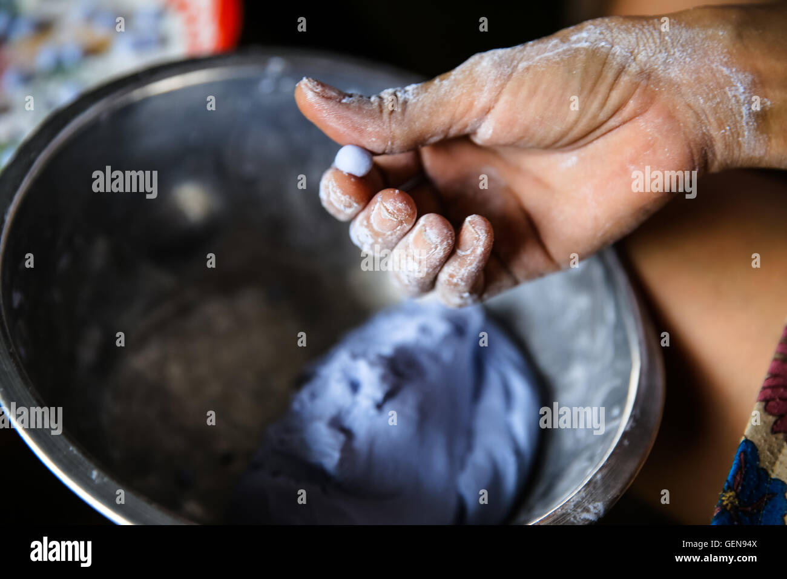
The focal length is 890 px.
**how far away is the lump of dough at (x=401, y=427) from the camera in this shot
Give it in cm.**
40.4 cm

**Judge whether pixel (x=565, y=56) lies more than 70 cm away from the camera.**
no

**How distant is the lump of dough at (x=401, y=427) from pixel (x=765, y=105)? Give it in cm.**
20.8 cm

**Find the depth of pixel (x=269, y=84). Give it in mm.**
470 mm

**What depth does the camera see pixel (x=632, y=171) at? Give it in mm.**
375 mm

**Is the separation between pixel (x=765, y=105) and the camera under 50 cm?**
yes

